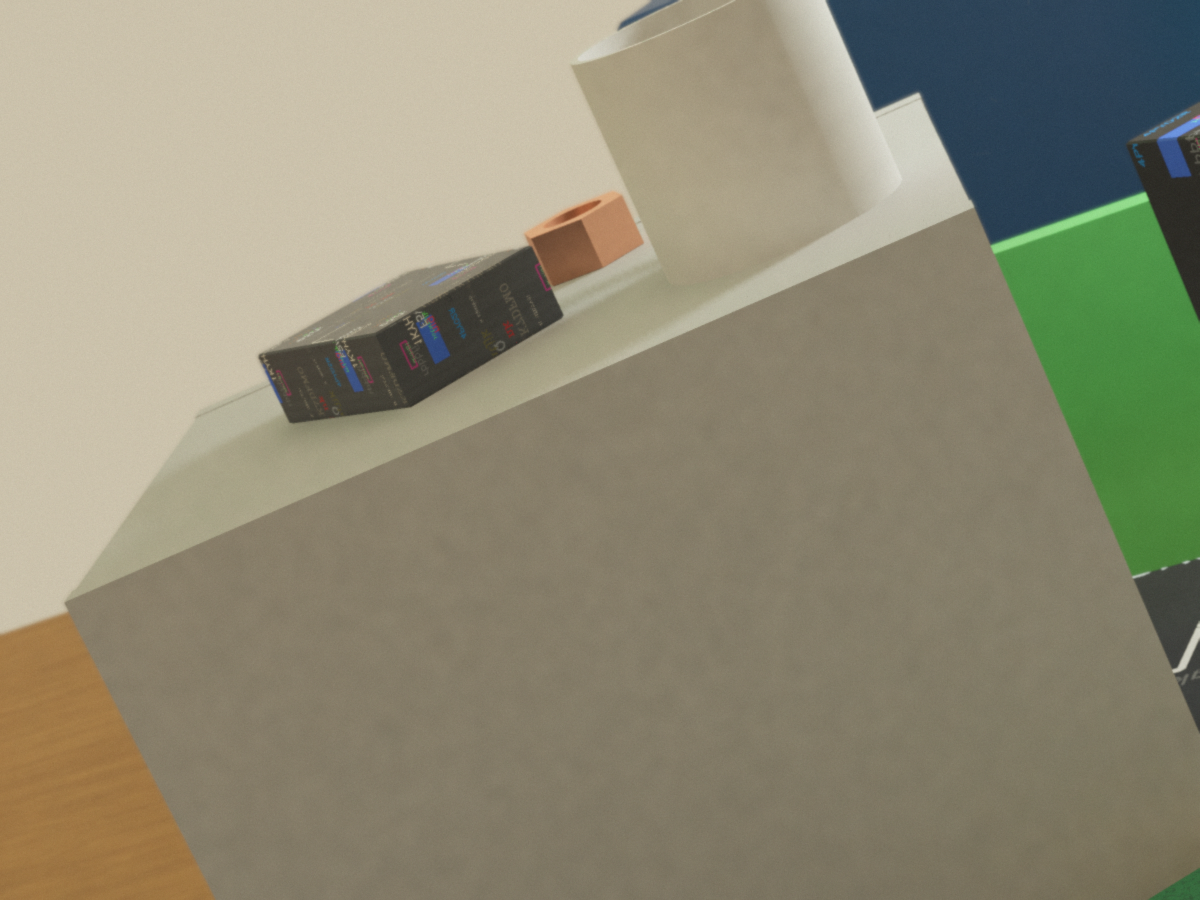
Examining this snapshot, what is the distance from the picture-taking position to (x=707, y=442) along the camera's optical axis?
0.97 m

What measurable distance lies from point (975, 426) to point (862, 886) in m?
0.16

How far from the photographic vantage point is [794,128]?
3.319 feet

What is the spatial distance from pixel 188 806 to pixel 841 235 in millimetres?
285

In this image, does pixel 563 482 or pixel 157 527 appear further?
pixel 157 527

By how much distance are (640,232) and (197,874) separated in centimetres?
351.7

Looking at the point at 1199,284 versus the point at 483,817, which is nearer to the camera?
the point at 483,817

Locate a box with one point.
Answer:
[411, 336]

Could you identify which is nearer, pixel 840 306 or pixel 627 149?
pixel 840 306

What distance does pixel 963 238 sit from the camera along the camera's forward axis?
0.95 metres

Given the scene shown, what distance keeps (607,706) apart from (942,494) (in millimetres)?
128

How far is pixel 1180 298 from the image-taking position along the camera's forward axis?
1.46 metres

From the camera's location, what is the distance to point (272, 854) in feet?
3.32

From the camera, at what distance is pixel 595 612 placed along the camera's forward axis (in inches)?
38.84

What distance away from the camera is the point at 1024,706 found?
0.99 meters

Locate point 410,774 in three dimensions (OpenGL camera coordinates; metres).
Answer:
(-0.062, -0.106, -1.002)

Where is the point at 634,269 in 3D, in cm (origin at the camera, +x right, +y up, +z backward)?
(1.3, 6.6, -111.7)

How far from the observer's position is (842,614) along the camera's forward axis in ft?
3.23
